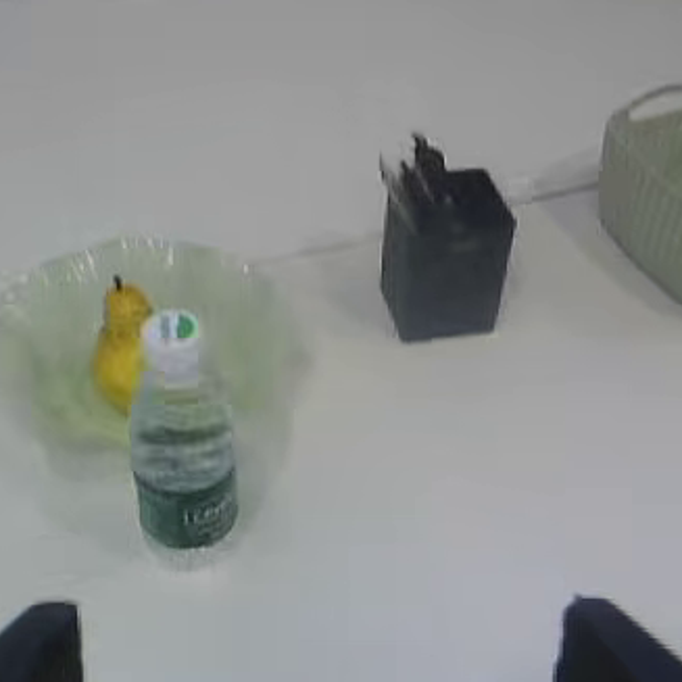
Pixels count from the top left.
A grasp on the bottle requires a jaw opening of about 55 mm.
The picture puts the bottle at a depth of 542 mm.
